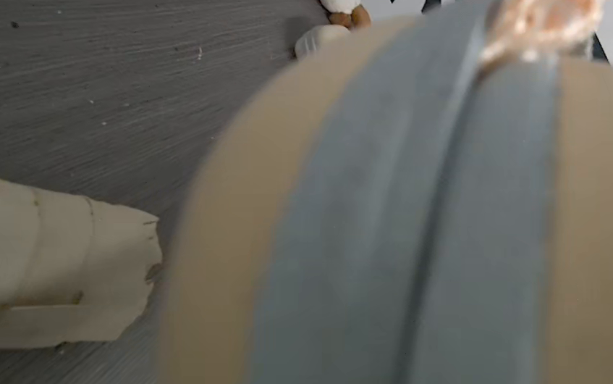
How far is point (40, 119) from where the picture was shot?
1.060ft

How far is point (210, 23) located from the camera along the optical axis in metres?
0.46

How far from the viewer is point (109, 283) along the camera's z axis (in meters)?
0.27

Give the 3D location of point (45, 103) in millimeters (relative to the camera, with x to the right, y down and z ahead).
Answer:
(-141, -50, 329)

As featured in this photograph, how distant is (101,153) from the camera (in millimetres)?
342

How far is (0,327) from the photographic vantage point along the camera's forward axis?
9.60 inches

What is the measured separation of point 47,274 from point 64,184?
0.08 meters

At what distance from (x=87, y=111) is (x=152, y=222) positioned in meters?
0.10

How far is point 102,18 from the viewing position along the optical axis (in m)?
0.38

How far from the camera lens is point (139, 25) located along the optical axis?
40.0cm

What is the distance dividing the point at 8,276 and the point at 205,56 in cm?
24.4

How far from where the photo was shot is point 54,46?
0.34 m

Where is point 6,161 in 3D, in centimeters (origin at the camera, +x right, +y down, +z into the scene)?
(-14.5, -1.8, 30.4)

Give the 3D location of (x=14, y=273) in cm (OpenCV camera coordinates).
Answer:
(-10.9, 2.7, 24.2)

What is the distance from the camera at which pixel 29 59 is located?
33.1 cm
